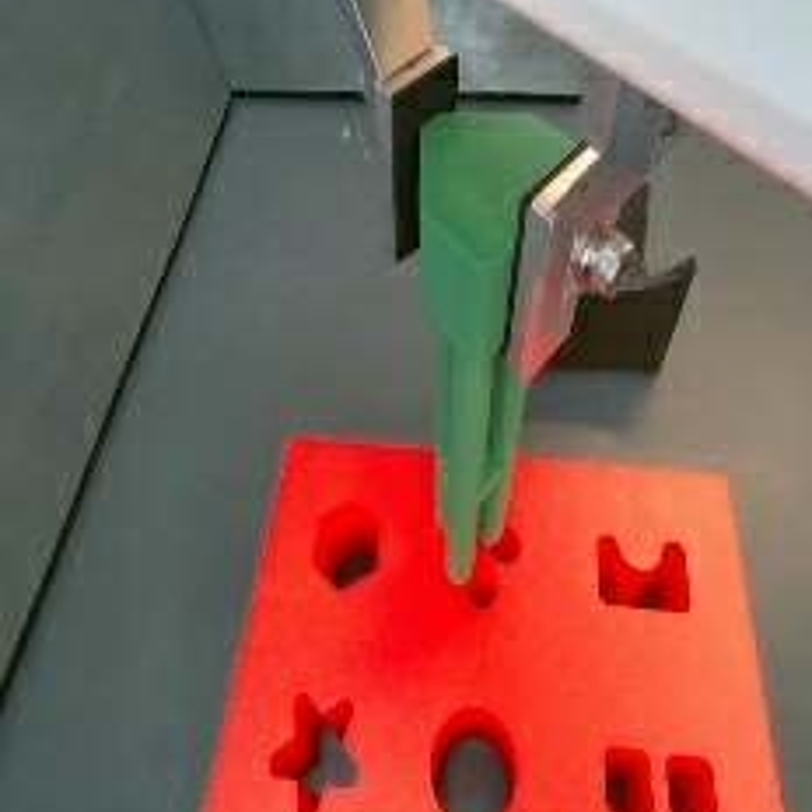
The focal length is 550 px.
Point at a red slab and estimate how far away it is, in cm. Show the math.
Location: (607, 635)
Opposite edges: (246, 638), (750, 638)
Apparent size = 750 - 246 = 504 px
True size ≈ 22.7 cm
Depth = focal length * true size / apparent size = 550 * 22.7 / 504 = 24.8 cm
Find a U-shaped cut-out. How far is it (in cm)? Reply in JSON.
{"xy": [666, 586], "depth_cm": 27.4}
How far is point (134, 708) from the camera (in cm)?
28.6
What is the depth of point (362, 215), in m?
0.45
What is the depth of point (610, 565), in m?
0.27
